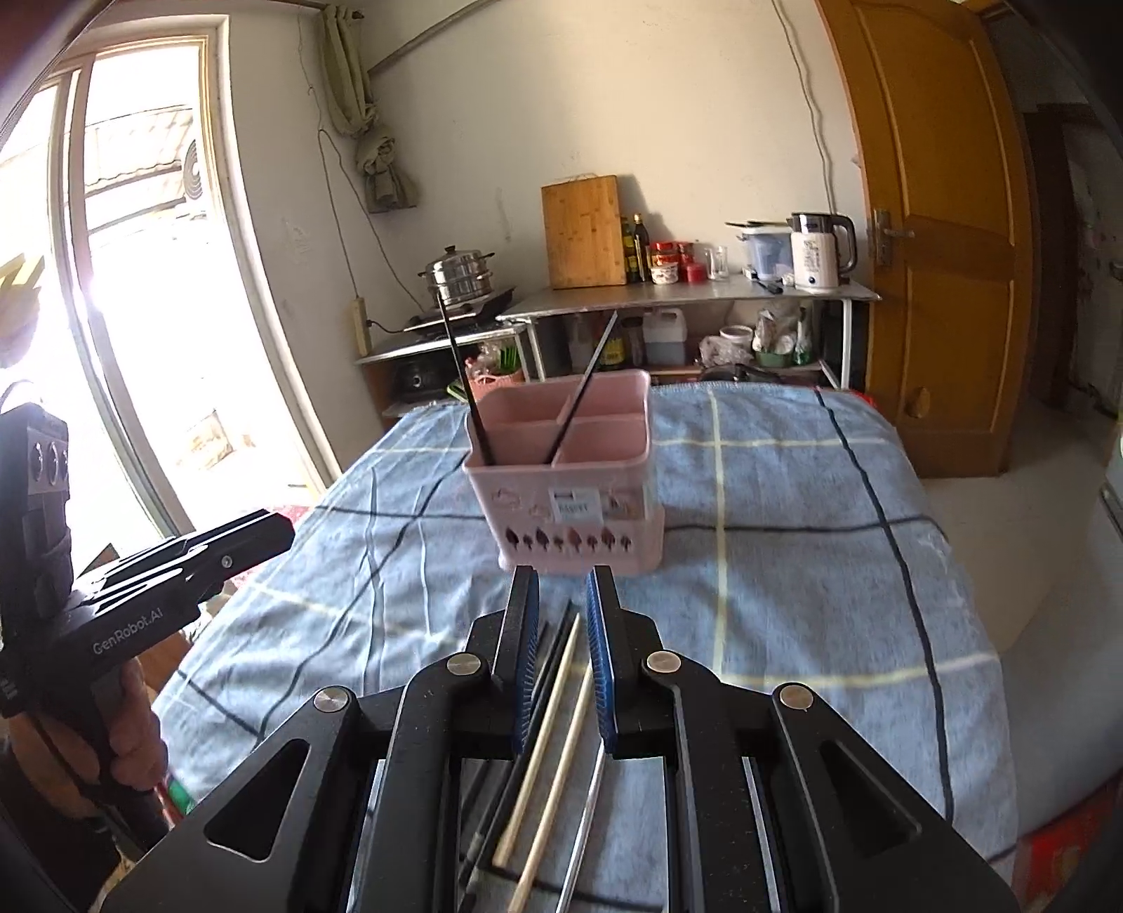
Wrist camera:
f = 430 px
- In comparison with the white kettle, is the rectangular divided utensil basket at pixel x=570, y=515 positioned left or right in the photo?
- Left.
- The white kettle is the destination. Which way should the wooden cutting board at pixel x=579, y=211 be pushed: left or right?
- Right.
- Would carrying the rectangular divided utensil basket at pixel x=570, y=515 to the white kettle move it farther from the camera or closer to the camera?
- Farther.
- On screen, must the white kettle move down or up to reach the rectangular divided utensil basket at pixel x=570, y=515?
- Down.
